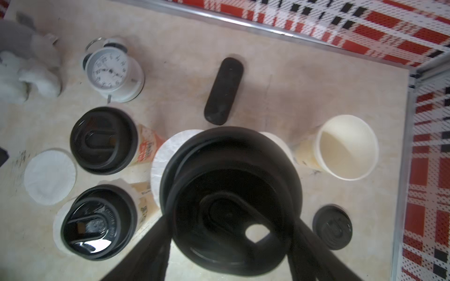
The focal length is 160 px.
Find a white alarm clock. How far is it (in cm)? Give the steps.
Location: (114, 73)
Opposite edges: (90, 84), (131, 57)
Span in the image = sqrt((131 - 90)^2 + (84 - 57)^2) = 49 px
Physical span: about 10.9 cm
Distance from the camera = focal length * physical span / span in the image = 160 * 10.9 / 49 = 35.6 cm
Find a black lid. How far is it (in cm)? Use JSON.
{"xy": [103, 136], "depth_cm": 21.5}
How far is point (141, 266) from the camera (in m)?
0.063
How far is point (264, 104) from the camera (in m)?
0.409
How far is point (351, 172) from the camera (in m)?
0.228
